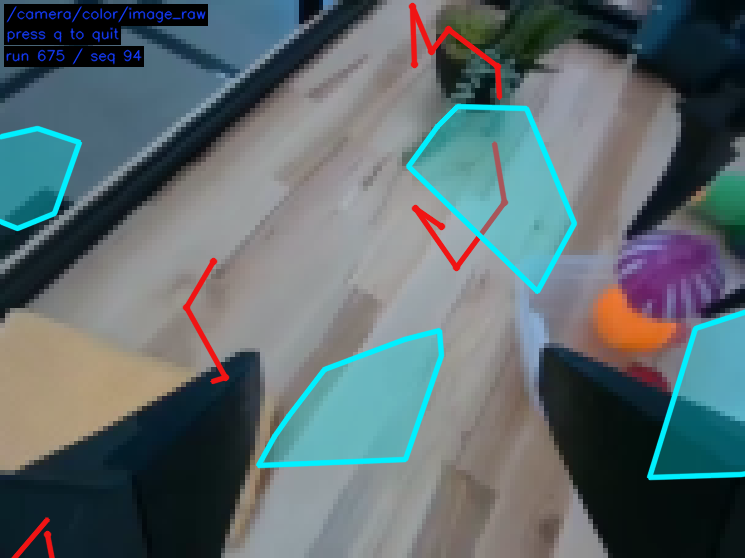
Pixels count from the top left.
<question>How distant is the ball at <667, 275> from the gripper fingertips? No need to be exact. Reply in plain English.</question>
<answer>Around 224 mm, I'd say.</answer>
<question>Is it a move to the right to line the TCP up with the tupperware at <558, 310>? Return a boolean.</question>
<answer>true</answer>
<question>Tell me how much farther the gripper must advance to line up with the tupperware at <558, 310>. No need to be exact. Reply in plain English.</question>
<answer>The tupperware at <558, 310>: 277 mm.</answer>
